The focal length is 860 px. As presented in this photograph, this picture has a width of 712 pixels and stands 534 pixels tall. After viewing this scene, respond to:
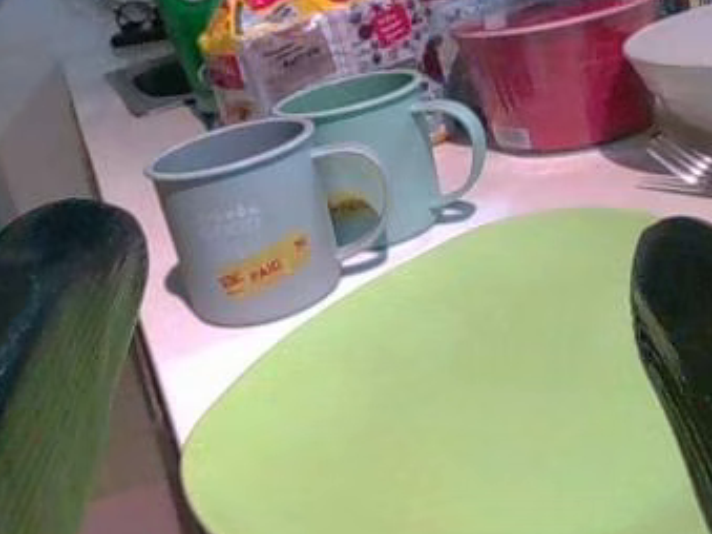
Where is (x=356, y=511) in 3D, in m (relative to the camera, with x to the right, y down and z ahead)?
(0.000, 0.071, 0.261)

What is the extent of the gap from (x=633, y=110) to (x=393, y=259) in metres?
0.183

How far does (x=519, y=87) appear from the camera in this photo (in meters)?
0.500

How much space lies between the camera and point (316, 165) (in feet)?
1.303

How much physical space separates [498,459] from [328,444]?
57mm

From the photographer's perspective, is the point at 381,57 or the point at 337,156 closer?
the point at 337,156

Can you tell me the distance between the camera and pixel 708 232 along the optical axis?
0.091 m

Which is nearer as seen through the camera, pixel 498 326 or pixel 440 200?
pixel 498 326

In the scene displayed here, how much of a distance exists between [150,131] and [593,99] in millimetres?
496

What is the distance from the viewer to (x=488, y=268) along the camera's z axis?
378 mm

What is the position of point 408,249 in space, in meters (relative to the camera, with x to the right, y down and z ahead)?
(0.027, -0.010, 0.437)

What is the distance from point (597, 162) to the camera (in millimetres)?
487

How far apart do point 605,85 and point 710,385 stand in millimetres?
432

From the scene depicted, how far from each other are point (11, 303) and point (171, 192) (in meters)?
0.312

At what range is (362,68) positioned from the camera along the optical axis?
0.545 meters

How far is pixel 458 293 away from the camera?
0.370 m

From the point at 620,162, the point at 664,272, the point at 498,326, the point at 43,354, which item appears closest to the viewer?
the point at 43,354

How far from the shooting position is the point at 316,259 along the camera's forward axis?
15.66 inches

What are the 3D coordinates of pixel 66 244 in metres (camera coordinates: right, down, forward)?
(-0.029, -0.002, 0.083)

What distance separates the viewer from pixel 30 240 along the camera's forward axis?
82 mm

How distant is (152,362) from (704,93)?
29.0 cm

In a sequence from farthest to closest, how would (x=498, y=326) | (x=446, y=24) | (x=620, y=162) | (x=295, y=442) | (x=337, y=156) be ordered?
(x=446, y=24) > (x=620, y=162) > (x=337, y=156) > (x=498, y=326) > (x=295, y=442)

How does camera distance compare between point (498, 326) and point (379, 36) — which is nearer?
point (498, 326)
